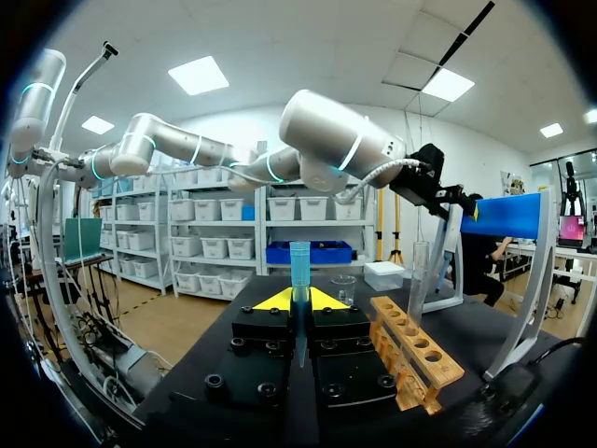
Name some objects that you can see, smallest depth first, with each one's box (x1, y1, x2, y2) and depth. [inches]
1. white storage bin: [364, 261, 406, 291], 22.1 in
2. blue storage bin: [266, 241, 352, 265], 73.3 in
3. white storage bin: [219, 270, 252, 299], 75.2 in
4. white storage bin: [334, 197, 363, 220], 75.4 in
5. white storage bin: [171, 199, 195, 221], 75.6 in
6. white storage bin: [198, 268, 223, 295], 76.5 in
7. white storage bin: [299, 197, 327, 221], 76.5 in
8. white storage bin: [175, 268, 201, 293], 76.8 in
9. white metal shelf: [172, 256, 257, 267], 77.5 in
10. white storage bin: [268, 197, 296, 221], 77.8 in
11. white storage bin: [172, 236, 202, 257], 77.9 in
12. white storage bin: [194, 199, 220, 221], 78.9 in
13. white storage bin: [201, 237, 228, 259], 79.1 in
14. blue storage bin: [242, 205, 255, 221], 79.7 in
15. white storage bin: [227, 237, 255, 259], 79.7 in
16. white storage bin: [220, 199, 244, 221], 80.0 in
17. white storage bin: [128, 231, 155, 250], 80.5 in
18. white storage bin: [132, 259, 158, 278], 81.7 in

